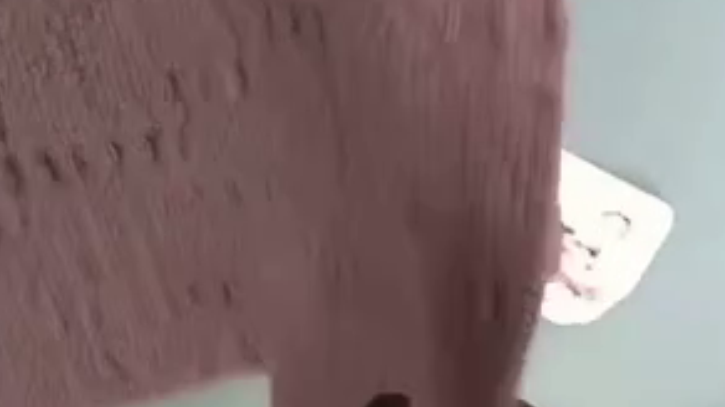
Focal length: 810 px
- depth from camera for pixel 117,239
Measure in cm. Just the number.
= 12.4
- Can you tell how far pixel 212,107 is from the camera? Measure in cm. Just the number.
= 12.2
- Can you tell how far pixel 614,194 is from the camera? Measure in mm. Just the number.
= 154
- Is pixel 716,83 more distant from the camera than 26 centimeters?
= nope
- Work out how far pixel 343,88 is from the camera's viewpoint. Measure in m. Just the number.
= 0.121
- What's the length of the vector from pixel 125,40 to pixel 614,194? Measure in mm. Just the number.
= 93
